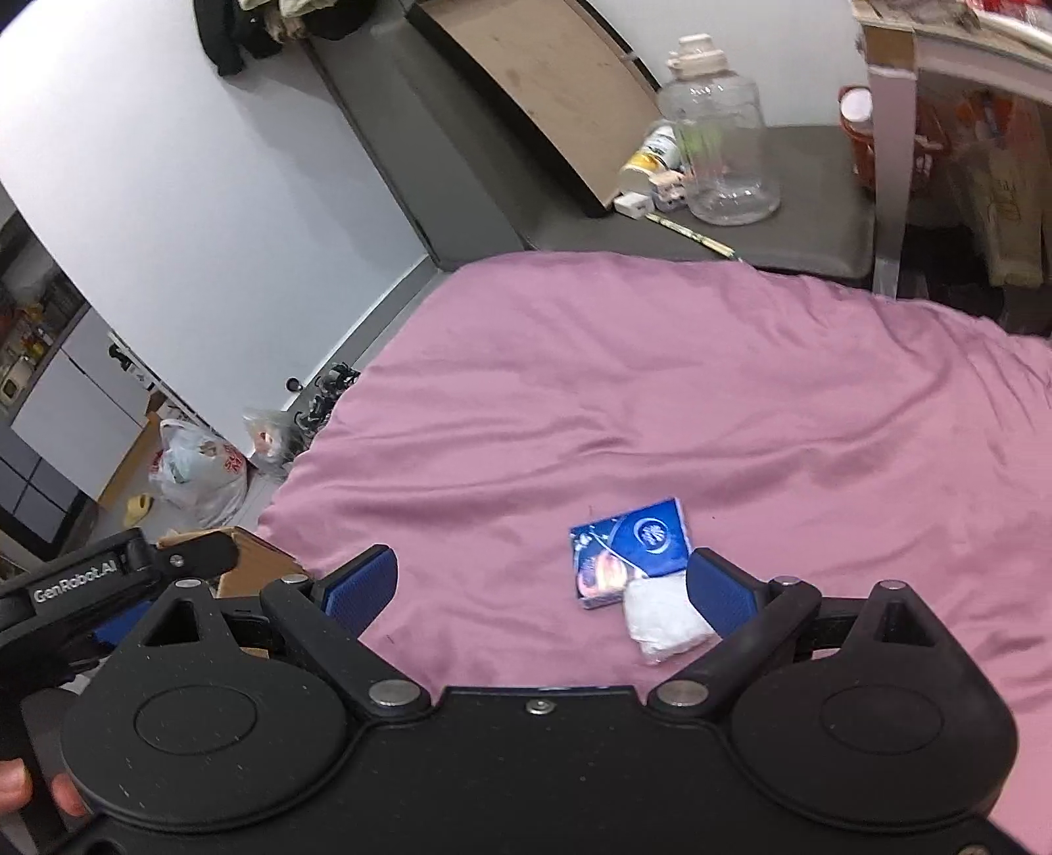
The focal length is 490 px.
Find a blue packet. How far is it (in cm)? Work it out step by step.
Pixel: (637, 544)
Edge pixels: (574, 570), (688, 536)
Span in the image = √((688 − 574)² + (570 − 536)²) = 119 px
Real span ≈ 7.1 cm
Depth = focal length × real span ÷ span in the image = 490 × 7.1 ÷ 119 = 29.2 cm
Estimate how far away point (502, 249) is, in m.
1.393
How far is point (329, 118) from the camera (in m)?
1.150
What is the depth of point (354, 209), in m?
1.336
